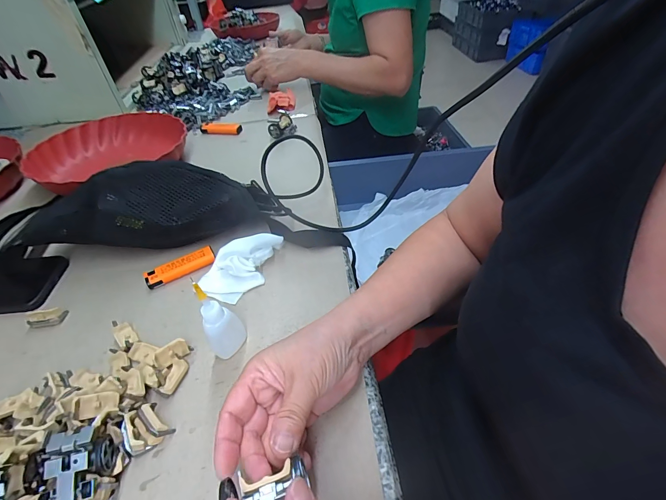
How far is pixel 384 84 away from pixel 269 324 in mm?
625

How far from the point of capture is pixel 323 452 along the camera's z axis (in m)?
0.265

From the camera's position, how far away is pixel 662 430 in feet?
0.453

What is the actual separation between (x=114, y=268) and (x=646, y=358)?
497mm

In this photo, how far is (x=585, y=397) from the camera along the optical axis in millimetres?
167

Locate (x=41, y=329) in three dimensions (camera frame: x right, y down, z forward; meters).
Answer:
(-0.316, 0.086, 0.373)

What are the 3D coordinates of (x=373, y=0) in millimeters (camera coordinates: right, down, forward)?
(81, -496, 686)

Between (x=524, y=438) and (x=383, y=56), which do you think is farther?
(x=383, y=56)

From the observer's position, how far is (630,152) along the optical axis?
156 mm

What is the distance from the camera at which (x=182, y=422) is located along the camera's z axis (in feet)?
0.951

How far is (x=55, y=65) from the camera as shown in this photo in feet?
2.361

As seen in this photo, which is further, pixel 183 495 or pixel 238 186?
pixel 238 186

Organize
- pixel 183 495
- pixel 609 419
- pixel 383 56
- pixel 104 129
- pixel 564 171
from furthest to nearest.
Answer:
pixel 383 56 > pixel 104 129 > pixel 183 495 > pixel 564 171 > pixel 609 419

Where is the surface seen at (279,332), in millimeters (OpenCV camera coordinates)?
(-54, 83, 346)

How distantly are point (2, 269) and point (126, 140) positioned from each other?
330mm

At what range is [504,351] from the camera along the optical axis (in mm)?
215

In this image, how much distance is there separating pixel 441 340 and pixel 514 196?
0.234m

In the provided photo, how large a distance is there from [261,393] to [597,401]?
20.3 centimetres

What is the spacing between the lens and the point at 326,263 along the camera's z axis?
0.407 meters

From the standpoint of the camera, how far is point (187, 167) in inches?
16.57

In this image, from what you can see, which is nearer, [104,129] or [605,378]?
[605,378]

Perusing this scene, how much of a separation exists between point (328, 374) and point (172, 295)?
0.233 meters

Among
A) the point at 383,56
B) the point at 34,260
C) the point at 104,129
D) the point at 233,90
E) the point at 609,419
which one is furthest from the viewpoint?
the point at 233,90
